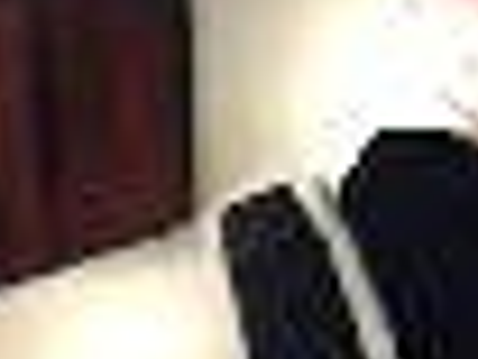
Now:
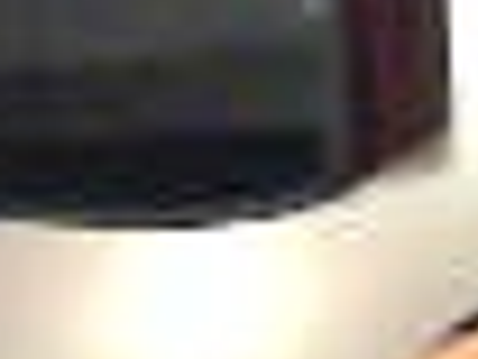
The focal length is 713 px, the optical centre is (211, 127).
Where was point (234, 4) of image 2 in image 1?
hidden
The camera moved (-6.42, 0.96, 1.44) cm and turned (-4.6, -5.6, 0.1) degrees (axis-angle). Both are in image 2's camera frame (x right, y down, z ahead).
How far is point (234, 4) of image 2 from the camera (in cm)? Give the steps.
Same point in image 1: hidden, so can't triangulate
Estimated depth ≈ 28.1 cm
